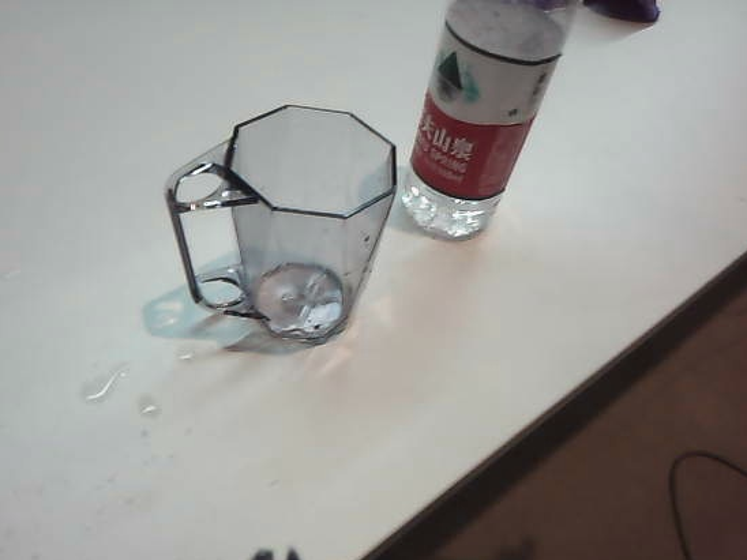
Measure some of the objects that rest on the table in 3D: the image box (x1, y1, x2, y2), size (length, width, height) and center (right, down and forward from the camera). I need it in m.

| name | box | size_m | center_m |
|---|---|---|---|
| clear plastic mug | [165, 105, 397, 342] | [0.101, 0.071, 0.104] | [-0.049, -0.022, 0.322] |

